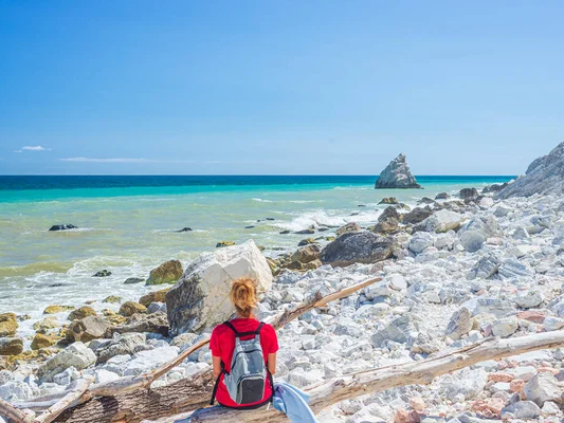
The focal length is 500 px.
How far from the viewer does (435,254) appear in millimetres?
11429

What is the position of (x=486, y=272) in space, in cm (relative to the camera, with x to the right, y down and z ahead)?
(351, 105, 848)

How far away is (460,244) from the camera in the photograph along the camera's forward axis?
1184 centimetres

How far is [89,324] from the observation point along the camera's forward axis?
9434mm

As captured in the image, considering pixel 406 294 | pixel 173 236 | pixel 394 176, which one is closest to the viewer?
pixel 406 294

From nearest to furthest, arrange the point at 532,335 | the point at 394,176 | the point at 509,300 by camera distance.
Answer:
the point at 532,335
the point at 509,300
the point at 394,176

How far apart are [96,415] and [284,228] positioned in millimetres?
21630

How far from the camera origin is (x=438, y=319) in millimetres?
6818

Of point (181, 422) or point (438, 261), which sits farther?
point (438, 261)

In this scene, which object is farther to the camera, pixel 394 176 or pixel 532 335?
pixel 394 176

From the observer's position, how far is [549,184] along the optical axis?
2494 cm

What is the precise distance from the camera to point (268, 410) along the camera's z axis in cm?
376

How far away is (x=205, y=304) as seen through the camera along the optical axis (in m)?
8.91

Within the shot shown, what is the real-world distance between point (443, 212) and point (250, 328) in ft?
47.5

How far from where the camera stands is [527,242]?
1067 cm

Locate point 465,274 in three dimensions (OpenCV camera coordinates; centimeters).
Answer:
(333, 115, 899)

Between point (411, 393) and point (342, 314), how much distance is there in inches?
125

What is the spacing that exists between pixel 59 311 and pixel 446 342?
8.56m

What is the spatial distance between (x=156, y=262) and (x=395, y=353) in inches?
471

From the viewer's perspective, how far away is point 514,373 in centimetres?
451

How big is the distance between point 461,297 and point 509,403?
141 inches

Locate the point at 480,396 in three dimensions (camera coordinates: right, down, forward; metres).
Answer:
(1.75, 1.63, 4.36)

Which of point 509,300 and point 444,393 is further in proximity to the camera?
point 509,300
